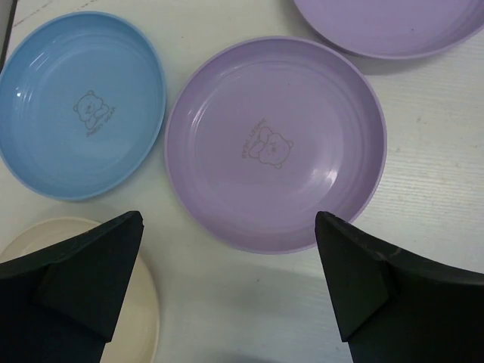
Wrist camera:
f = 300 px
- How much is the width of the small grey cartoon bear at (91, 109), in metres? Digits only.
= 0.033
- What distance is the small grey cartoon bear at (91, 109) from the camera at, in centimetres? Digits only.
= 32.1
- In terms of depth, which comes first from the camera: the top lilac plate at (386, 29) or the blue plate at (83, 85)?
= top lilac plate
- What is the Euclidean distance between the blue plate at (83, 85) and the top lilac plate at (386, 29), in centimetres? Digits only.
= 31.9
